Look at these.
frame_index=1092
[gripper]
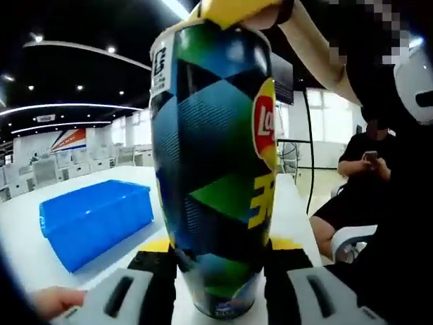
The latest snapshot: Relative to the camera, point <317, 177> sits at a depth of 3.07 m.
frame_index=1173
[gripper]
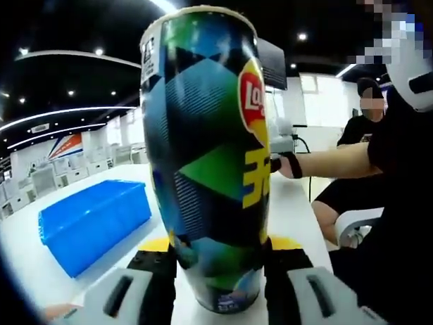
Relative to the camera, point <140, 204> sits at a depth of 0.25 m.
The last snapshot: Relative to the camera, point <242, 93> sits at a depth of 0.05 m.
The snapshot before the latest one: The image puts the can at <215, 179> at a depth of 0.05 m.
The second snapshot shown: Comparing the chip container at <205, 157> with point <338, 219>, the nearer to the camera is the chip container at <205, 157>.
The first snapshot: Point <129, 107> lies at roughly 4.68 m from the camera.
